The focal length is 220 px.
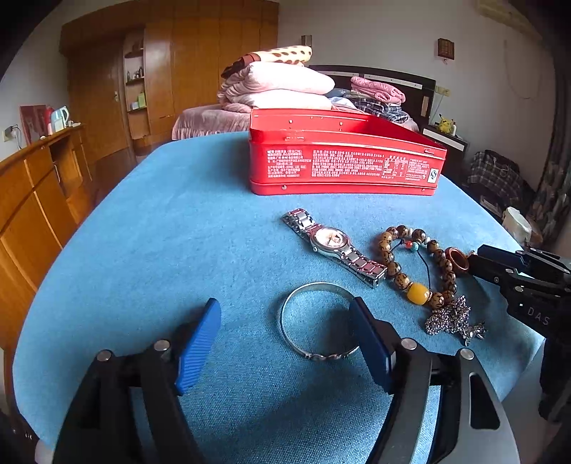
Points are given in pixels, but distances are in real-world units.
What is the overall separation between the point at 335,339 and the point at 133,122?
3.76 meters

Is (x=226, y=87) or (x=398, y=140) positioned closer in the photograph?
(x=398, y=140)

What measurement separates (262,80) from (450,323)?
1239 millimetres

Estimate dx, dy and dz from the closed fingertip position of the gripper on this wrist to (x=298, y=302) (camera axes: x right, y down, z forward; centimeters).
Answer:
(0.7, 0.0, -0.6)

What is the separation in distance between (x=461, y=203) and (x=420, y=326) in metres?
0.25

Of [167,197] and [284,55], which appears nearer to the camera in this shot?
[167,197]

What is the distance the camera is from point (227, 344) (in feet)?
0.34

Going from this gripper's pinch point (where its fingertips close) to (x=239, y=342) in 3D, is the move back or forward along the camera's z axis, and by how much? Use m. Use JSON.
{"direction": "back", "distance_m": 0.026}

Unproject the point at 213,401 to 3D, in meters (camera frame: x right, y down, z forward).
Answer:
(-0.033, 0.073, 0.078)

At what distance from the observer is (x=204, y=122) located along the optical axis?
4.499ft

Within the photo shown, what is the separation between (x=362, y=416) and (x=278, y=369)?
0.156ft

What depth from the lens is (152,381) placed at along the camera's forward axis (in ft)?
0.16

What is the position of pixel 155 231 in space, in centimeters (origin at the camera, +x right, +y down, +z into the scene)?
(-11.8, -1.1, 17.3)

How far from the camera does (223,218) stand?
0.619 feet

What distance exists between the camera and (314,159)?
20.0 cm

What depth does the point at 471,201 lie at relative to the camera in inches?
10.02

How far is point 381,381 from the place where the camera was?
6.3 cm

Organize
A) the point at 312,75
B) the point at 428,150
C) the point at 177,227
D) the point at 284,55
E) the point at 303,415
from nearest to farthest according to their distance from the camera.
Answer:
1. the point at 303,415
2. the point at 177,227
3. the point at 428,150
4. the point at 284,55
5. the point at 312,75

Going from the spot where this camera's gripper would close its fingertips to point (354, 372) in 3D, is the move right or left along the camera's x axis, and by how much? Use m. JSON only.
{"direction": "right", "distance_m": 0.034}

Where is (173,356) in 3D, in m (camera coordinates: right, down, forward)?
(-0.042, 0.042, 0.066)

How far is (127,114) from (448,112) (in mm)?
4306

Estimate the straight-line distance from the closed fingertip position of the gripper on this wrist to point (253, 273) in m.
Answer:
0.03

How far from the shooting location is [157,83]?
2081mm

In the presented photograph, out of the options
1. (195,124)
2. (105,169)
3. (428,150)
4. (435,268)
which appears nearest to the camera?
(435,268)

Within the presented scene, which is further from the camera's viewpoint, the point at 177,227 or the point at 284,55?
the point at 284,55

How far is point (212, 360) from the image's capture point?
0.311 ft

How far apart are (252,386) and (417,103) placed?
2737mm
